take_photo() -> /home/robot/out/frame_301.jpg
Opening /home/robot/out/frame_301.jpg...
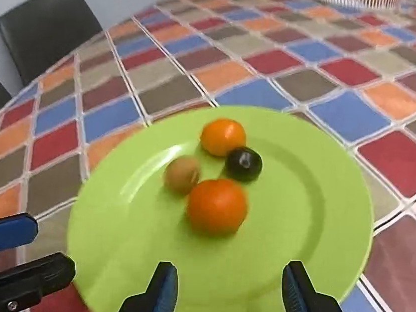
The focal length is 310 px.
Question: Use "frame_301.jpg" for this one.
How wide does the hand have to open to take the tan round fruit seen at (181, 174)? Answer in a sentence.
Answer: The physical width of the tan round fruit seen at (181, 174) comes out to 1.0 inches.

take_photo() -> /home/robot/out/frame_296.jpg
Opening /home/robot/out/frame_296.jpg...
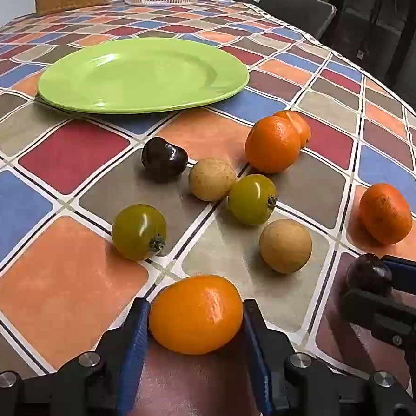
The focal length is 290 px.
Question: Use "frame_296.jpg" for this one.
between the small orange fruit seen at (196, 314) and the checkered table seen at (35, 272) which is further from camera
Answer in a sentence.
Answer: Of the small orange fruit seen at (196, 314) and the checkered table seen at (35, 272), the camera is farther from the checkered table.

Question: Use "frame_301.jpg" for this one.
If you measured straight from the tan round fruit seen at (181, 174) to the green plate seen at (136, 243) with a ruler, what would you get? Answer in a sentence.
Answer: The tan round fruit seen at (181, 174) and the green plate seen at (136, 243) are 2.3 inches apart.

